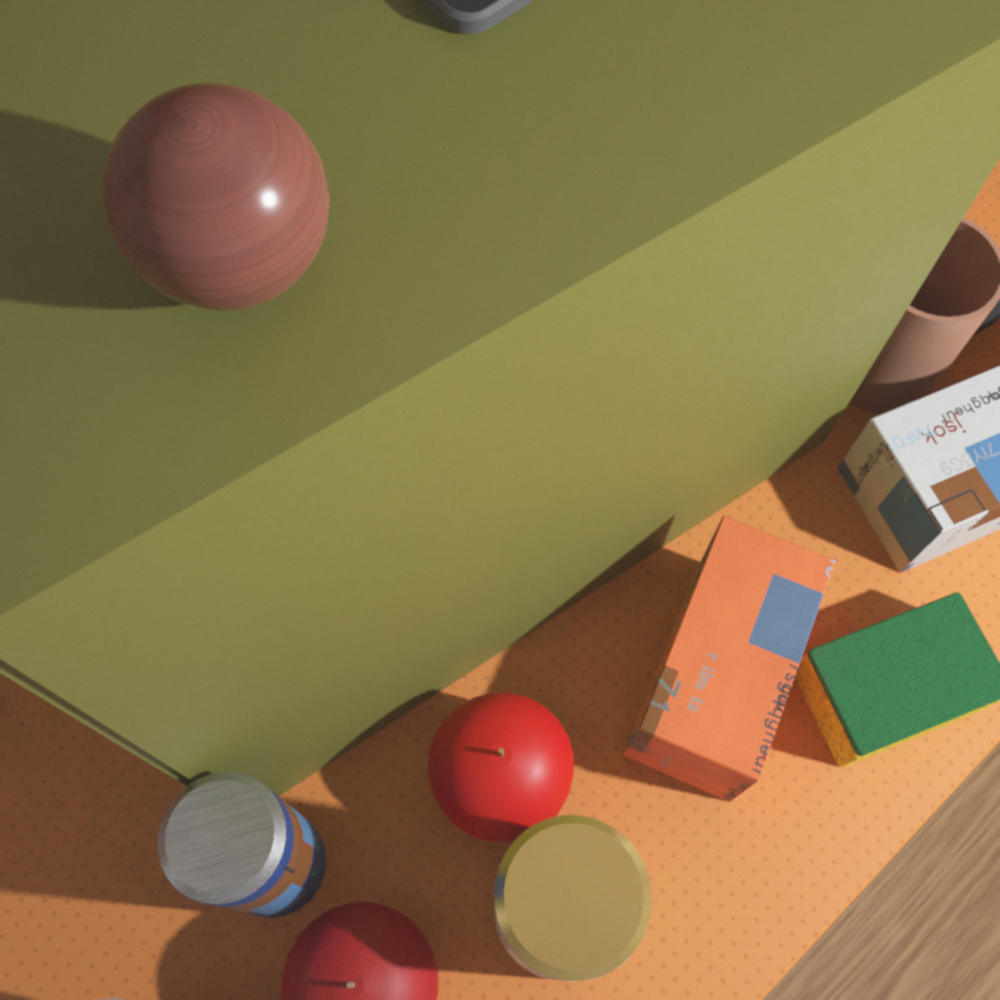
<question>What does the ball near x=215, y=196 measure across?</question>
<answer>2.1 inches</answer>
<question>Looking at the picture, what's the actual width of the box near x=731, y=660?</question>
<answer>2.5 inches</answer>
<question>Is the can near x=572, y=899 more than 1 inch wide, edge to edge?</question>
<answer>Yep</answer>
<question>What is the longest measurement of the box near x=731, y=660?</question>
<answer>5.3 inches</answer>
